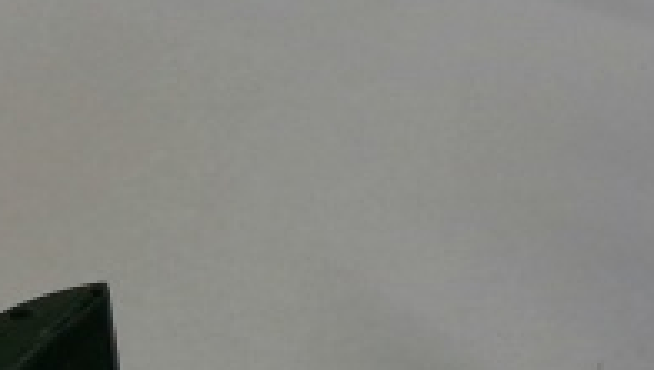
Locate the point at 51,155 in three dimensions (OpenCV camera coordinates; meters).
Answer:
(-0.082, -0.008, 0.230)

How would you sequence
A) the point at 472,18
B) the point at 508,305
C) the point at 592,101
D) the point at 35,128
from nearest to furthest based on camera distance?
1. the point at 508,305
2. the point at 592,101
3. the point at 472,18
4. the point at 35,128

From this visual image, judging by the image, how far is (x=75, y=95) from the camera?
248 millimetres

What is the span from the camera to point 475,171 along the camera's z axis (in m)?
0.179

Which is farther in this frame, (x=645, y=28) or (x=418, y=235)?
(x=645, y=28)

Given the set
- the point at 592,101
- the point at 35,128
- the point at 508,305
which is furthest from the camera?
the point at 35,128

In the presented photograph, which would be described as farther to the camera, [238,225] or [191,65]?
[191,65]

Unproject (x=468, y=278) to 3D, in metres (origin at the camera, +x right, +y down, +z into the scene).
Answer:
(0.032, 0.021, 0.158)

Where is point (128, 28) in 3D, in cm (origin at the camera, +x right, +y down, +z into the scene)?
(-6.8, -5.4, 26.8)

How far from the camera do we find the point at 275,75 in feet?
0.747

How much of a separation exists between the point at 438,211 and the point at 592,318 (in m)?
0.046

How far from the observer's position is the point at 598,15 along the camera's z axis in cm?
20.7

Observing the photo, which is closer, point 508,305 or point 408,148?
point 508,305

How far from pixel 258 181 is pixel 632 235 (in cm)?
9.7

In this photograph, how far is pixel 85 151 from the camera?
227 millimetres

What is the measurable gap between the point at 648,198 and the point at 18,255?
0.536 ft

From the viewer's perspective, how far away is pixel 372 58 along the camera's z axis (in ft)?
0.724

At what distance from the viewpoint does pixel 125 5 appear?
28.0 centimetres

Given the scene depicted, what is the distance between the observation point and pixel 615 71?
0.623 feet

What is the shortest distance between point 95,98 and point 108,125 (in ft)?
0.055

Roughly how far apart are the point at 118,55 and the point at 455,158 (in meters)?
0.132

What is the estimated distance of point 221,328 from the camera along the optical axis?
0.168m

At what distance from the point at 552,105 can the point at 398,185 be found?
46mm
